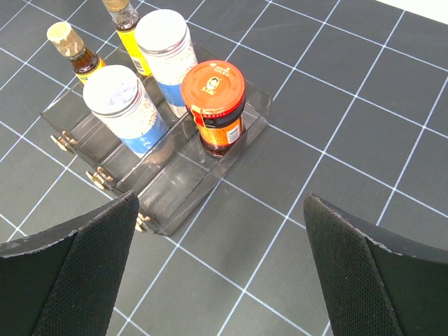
Need the left-right offset of the jar at (214, 104) wrt the fingertips. Use mm. A rough figure will do. Spell it out. eight millimetres to the left
